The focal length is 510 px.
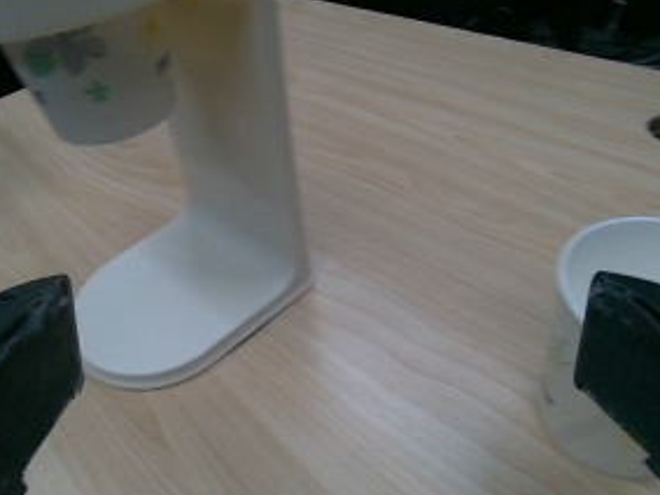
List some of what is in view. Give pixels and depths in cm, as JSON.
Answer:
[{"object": "lowest cup", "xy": [96, 85], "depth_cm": 16.7}]

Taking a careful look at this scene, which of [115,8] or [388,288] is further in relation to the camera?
[388,288]

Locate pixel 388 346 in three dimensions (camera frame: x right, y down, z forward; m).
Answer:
(0.028, 0.050, 0.259)

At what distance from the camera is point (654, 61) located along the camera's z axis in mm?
1773

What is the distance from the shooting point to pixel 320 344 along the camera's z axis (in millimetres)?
261

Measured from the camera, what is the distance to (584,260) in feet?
0.639

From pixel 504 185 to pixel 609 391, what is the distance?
0.284 m

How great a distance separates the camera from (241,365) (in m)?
0.253

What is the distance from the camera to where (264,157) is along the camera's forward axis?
234 millimetres

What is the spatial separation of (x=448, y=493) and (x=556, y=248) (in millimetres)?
161

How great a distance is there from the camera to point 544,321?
0.267 m

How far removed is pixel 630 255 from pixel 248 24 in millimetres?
168

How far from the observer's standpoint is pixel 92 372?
9.77 inches

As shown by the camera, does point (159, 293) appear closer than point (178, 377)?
No

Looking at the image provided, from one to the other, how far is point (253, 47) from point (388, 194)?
0.574ft

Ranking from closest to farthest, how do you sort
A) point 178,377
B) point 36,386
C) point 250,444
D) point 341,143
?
point 36,386 < point 250,444 < point 178,377 < point 341,143

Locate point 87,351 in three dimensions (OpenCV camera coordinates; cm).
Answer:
(-12.6, 5.4, 25.1)

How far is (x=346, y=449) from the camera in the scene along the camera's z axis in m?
0.221
